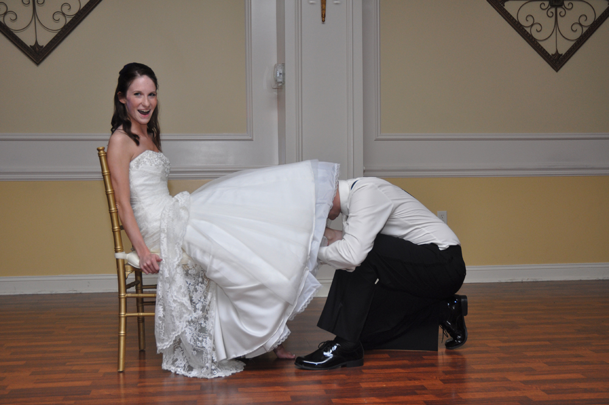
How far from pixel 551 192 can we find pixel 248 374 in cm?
281

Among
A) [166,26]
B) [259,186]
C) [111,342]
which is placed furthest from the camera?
[166,26]

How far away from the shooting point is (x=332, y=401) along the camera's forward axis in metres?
1.62

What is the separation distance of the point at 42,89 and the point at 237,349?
2443 millimetres

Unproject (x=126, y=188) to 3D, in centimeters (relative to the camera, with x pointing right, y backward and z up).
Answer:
(-69, -202, 6)

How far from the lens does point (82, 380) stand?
1828 millimetres

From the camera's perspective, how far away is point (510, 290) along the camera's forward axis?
339cm

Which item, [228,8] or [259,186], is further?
[228,8]

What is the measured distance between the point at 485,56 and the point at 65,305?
323 cm

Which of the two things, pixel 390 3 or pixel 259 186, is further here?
pixel 390 3

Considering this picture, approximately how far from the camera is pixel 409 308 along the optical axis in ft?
6.88

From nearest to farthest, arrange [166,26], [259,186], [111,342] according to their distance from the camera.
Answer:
[259,186]
[111,342]
[166,26]

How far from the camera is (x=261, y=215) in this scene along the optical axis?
1.88 metres

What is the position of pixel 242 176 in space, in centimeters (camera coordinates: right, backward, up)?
(-25, -205, 10)

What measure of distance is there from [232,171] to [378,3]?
5.02ft

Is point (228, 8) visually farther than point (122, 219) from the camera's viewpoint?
Yes

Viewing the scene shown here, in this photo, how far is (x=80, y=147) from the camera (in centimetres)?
341

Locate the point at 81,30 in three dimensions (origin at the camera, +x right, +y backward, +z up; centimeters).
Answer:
(-146, -339, 112)

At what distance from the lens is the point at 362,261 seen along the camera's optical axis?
74.4 inches

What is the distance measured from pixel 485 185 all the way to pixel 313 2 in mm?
1733

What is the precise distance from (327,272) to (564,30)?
8.10ft

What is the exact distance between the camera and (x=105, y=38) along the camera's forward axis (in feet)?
11.2

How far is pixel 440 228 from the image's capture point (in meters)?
2.06
